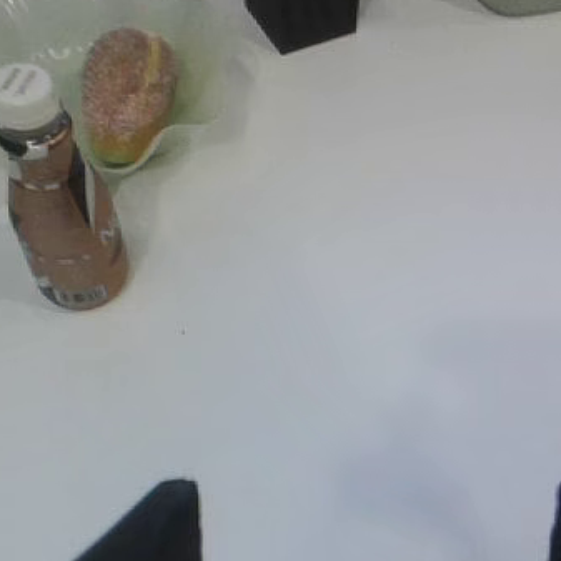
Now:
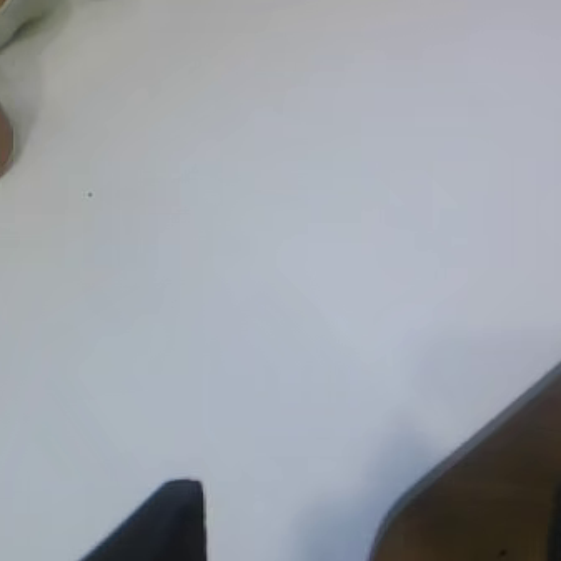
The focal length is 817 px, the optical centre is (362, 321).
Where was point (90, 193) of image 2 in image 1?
[184, 332]
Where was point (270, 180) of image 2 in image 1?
[335, 349]
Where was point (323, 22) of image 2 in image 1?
[401, 203]
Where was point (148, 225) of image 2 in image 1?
[228, 372]
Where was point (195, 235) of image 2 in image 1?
[265, 389]
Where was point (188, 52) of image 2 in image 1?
[283, 210]
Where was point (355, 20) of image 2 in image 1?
[428, 207]
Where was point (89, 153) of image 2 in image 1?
[187, 293]
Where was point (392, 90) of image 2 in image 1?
[448, 282]
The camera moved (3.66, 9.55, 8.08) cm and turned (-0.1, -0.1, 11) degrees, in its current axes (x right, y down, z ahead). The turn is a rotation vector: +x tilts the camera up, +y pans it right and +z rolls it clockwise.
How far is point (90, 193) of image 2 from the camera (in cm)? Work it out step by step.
In image 1: (184, 332)
Lens distortion: small
With the camera's turn undone = (184, 332) rotated by (0.1, 0.1, -11) degrees = (191, 364)
Shift in y = 364 - 193 = 171 px
Pixels from centre = 364 - 321 = 43 px
Depth = (focal length * move down - pixels from centre * move ahead) / shift = (817 * 9.55 - 43 * 8.08) / 171 = (7802.35 - 347.44) / 171 = 7454.91 / 171 = 43.6 cm
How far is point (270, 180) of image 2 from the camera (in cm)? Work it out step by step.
In image 1: (335, 349)
Lens distortion: small
With the camera's turn undone = (335, 349) rotated by (0.1, 0.1, -11) degrees = (342, 352)
Shift in y = 352 - 180 = 172 px
Pixels from centre = 352 - 321 = 31 px
Depth = (focal length * move down - pixels from centre * move ahead) / shift = (817 * 9.55 - 31 * 8.08) / 172 = (7802.35 - 250.48) / 172 = 7551.87 / 172 = 43.9 cm
